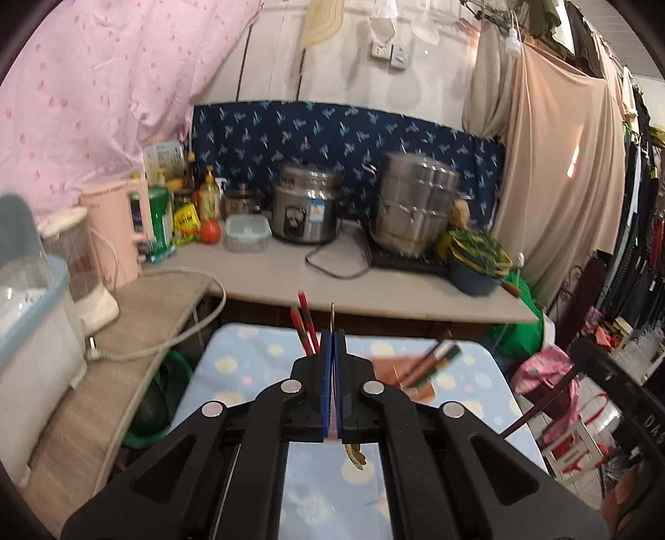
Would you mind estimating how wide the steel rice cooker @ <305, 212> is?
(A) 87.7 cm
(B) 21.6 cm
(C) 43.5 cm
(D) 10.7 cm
B

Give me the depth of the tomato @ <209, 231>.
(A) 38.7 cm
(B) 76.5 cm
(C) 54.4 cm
B

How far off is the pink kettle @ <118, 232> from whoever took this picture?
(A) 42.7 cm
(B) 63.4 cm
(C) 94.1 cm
A

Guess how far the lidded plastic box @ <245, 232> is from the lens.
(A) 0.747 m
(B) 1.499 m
A

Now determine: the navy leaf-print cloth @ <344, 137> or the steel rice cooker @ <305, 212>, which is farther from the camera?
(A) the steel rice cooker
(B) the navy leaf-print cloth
B

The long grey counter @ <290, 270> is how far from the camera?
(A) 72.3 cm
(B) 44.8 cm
A

